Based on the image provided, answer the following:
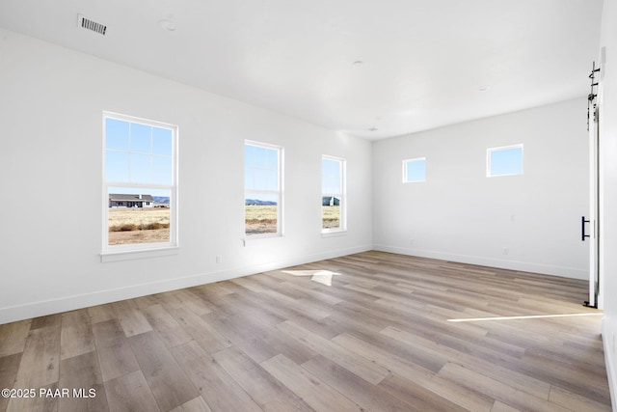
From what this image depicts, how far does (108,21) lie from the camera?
269 centimetres

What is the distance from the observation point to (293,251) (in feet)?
18.1

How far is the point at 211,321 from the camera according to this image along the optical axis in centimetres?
285

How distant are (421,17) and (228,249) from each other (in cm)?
394

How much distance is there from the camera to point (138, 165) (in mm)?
3748

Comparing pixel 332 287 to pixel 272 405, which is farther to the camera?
pixel 332 287

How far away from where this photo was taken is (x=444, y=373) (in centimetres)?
196

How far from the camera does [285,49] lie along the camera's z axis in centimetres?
314

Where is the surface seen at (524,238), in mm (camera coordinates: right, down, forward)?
(3985, 603, 5062)

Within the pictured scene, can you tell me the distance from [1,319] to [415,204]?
22.9 feet

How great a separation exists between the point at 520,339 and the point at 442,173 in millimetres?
4296

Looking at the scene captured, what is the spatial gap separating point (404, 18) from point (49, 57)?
3.80 m

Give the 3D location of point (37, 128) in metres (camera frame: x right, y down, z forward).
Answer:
(-2.93, -0.83, 2.97)

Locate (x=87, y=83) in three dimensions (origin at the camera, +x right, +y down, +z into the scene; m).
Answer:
(-2.63, -1.46, 3.27)

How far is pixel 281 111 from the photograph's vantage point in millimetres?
5184

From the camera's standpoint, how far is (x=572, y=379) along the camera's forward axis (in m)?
1.90

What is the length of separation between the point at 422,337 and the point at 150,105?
14.0ft

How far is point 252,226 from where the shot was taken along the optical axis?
16.3 ft

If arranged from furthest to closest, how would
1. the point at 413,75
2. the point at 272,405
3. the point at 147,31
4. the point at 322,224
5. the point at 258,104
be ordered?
the point at 322,224, the point at 258,104, the point at 413,75, the point at 147,31, the point at 272,405

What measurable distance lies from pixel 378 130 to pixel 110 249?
557cm

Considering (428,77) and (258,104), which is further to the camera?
(258,104)

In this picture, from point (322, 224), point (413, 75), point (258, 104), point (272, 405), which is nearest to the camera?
point (272, 405)

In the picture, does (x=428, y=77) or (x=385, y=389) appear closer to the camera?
(x=385, y=389)
